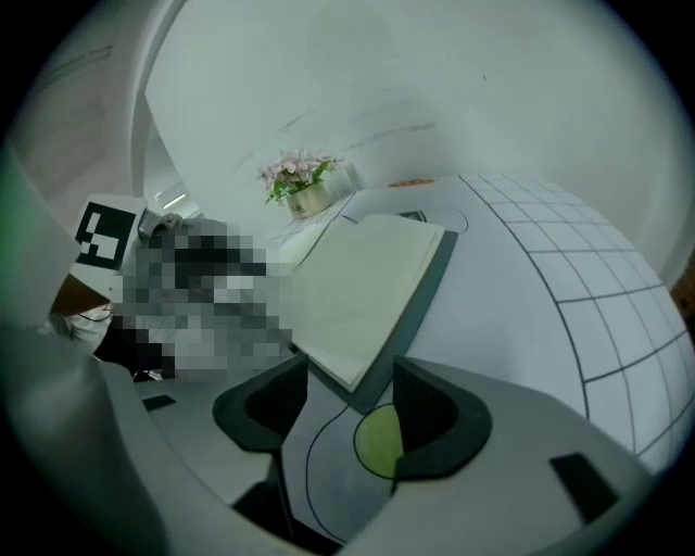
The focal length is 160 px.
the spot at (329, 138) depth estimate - 41.8 cm
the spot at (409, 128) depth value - 33.4 cm
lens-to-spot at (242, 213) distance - 78.2 cm
